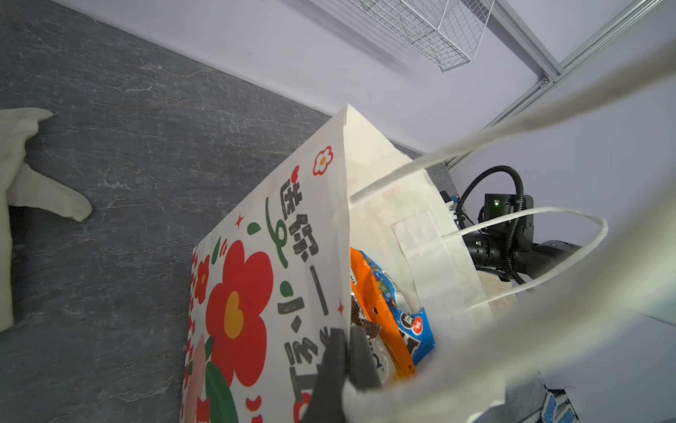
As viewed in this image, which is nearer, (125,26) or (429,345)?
(429,345)

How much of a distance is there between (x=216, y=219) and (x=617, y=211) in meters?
0.898

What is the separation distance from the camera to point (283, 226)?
0.505ft

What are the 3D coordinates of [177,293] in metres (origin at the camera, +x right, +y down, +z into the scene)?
(-0.204, 0.099, 0.293)

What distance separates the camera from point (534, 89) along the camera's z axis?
2.438 ft

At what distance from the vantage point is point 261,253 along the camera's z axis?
0.165m

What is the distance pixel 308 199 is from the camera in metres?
0.143

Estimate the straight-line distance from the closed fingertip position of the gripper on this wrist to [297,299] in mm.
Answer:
40

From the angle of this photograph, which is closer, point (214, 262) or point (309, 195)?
point (309, 195)

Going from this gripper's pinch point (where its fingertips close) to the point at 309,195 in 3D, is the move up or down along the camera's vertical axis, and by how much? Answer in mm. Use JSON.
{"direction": "up", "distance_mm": 58}

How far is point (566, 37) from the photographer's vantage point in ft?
2.041

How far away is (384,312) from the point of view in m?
0.220

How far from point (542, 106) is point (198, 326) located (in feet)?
3.247

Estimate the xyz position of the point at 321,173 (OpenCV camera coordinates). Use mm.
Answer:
(-12, -19, 141)

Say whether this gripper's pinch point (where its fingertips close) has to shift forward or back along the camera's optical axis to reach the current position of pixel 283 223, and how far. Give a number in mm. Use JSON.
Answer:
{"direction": "forward", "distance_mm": 60}

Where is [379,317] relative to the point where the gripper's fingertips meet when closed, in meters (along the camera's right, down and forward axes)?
(0.035, 0.043, 0.126)

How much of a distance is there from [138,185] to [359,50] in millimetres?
521

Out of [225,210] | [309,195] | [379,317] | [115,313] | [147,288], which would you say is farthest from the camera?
[225,210]

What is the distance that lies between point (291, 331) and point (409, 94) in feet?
2.351

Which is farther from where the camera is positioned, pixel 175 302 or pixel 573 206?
pixel 573 206

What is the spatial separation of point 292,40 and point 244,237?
19.95 inches

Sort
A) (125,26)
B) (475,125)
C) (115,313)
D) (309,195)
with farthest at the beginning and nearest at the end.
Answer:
(475,125), (125,26), (115,313), (309,195)

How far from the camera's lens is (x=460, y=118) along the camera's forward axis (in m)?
0.805

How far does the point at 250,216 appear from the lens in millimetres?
191

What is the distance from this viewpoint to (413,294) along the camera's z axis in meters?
0.249

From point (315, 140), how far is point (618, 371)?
0.845 meters

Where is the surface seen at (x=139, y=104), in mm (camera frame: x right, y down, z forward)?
(-331, -158, 386)
